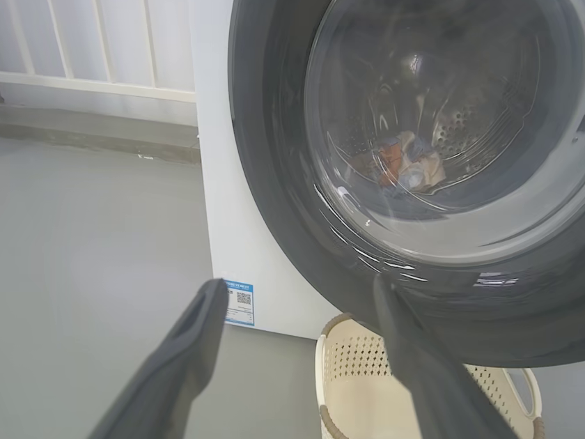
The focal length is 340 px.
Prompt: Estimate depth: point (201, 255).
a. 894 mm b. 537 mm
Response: a

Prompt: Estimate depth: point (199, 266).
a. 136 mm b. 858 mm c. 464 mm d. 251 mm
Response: b

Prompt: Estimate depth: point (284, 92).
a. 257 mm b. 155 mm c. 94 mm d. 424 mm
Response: d

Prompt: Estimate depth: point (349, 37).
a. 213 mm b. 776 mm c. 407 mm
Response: c

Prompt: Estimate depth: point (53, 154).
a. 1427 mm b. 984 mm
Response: a

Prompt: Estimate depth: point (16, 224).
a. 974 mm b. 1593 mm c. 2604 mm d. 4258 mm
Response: a

